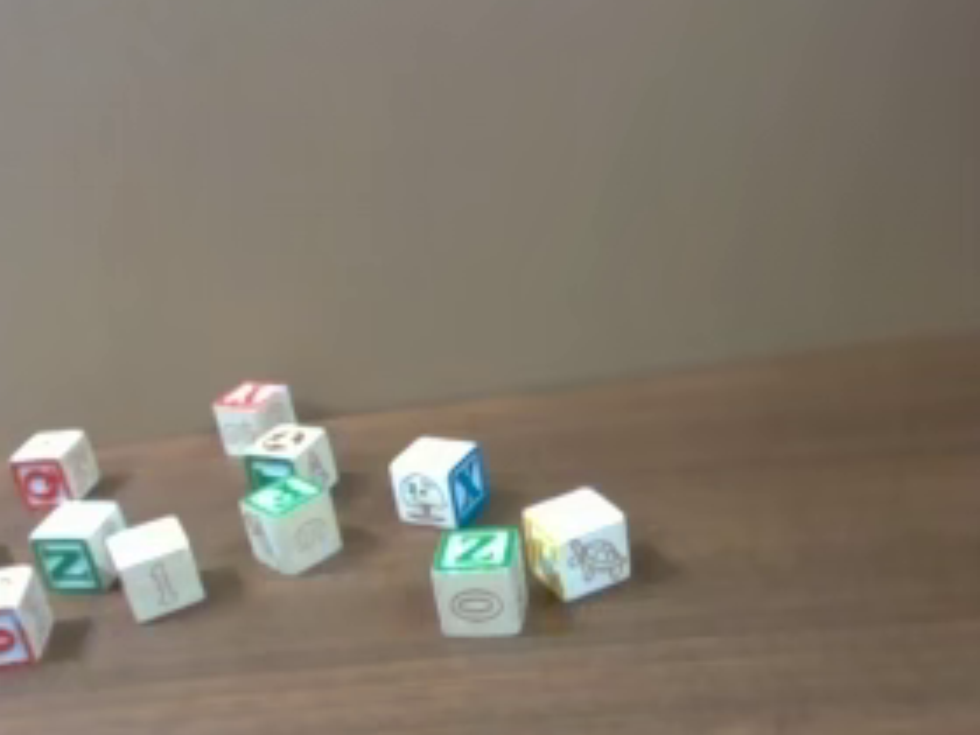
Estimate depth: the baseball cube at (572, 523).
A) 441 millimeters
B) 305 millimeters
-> A) 441 millimeters
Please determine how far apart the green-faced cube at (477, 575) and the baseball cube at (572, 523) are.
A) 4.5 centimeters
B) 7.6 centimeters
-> A) 4.5 centimeters
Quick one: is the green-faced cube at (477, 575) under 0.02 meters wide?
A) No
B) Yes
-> A) No
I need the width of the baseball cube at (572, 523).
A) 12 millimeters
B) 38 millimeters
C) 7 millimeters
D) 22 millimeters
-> B) 38 millimeters
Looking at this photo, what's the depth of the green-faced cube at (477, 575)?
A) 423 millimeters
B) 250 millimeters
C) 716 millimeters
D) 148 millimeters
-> A) 423 millimeters
